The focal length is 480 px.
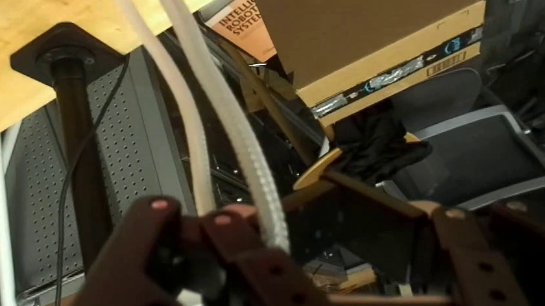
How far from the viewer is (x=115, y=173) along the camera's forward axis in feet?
3.778

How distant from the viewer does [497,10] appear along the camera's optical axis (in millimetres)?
2631

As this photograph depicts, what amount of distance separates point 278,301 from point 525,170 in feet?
5.561

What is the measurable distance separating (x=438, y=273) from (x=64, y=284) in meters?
1.144

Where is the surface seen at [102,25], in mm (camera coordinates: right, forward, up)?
(-158, 427, 119)

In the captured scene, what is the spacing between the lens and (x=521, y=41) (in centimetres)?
311.0

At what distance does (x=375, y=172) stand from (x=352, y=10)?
611mm

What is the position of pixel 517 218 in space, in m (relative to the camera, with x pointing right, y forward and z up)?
(0.059, 0.120, -0.016)

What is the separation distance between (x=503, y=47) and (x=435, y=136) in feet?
6.061

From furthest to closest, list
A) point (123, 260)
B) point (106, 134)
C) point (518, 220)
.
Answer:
point (106, 134), point (518, 220), point (123, 260)

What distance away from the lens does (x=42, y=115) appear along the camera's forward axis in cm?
116.9

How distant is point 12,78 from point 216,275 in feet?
1.417

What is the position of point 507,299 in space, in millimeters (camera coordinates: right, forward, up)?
(40, 87, -25)

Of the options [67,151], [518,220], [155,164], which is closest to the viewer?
[518,220]

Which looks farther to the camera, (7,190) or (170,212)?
(7,190)

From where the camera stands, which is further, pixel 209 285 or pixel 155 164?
pixel 155 164

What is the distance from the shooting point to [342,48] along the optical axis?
2.731ft

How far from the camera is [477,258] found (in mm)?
99

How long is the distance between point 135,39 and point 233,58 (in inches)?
47.77

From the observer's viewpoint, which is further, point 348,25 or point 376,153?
point 376,153

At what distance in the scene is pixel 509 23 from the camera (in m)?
2.846

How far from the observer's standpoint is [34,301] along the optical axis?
1.128m

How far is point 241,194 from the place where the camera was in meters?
1.396
